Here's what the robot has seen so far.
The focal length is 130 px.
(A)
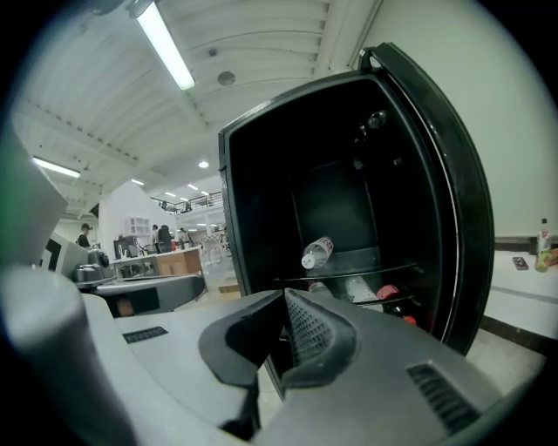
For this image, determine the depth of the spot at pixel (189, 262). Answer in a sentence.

Along the camera's viewing axis, the spot at pixel (189, 262) is 1.834 m out.

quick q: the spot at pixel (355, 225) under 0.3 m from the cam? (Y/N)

N

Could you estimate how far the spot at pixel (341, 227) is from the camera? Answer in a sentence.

The camera sees the spot at pixel (341, 227) at a depth of 0.472 m.

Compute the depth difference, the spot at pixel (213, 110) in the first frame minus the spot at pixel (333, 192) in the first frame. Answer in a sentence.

Compared with the spot at pixel (333, 192) in the first frame, the spot at pixel (213, 110) in the first frame is farther from the lens by 1.313 m.

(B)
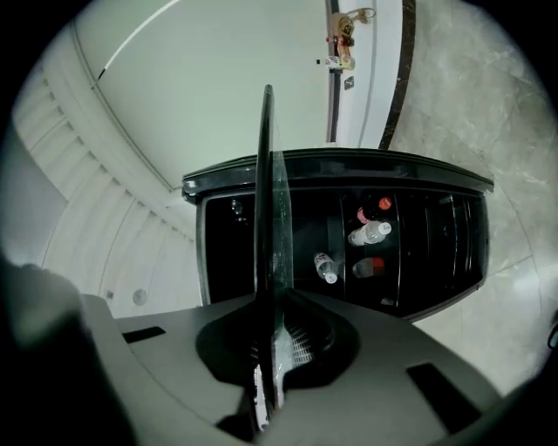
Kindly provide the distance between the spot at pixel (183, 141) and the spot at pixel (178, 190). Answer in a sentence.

The spot at pixel (183, 141) and the spot at pixel (178, 190) are 0.890 m apart.

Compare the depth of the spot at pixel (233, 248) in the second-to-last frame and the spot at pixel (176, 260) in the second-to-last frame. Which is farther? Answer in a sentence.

Of the pair the spot at pixel (233, 248) in the second-to-last frame and the spot at pixel (176, 260) in the second-to-last frame, the one farther out is the spot at pixel (176, 260) in the second-to-last frame.

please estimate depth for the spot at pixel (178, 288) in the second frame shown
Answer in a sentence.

From where the picture was taken, the spot at pixel (178, 288) in the second frame shown is about 2.010 m away.

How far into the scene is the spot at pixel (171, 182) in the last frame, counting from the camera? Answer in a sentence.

The spot at pixel (171, 182) in the last frame appears at a camera distance of 1.607 m.

